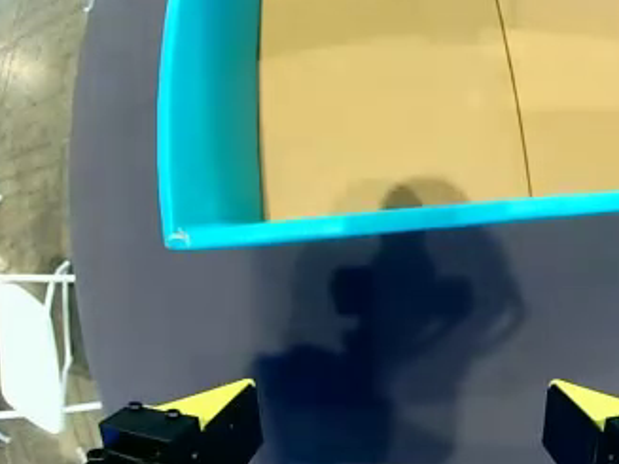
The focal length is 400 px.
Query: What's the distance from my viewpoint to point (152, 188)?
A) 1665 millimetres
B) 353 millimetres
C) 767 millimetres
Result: B) 353 millimetres
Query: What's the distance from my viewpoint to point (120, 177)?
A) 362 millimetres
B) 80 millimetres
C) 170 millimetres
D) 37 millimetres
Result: A) 362 millimetres
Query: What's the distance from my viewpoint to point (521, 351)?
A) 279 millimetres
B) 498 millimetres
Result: A) 279 millimetres
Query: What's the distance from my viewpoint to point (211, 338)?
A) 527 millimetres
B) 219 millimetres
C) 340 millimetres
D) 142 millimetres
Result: C) 340 millimetres
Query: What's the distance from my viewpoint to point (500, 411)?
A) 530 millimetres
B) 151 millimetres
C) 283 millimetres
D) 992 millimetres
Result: C) 283 millimetres
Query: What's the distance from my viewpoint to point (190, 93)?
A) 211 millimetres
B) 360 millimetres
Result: A) 211 millimetres
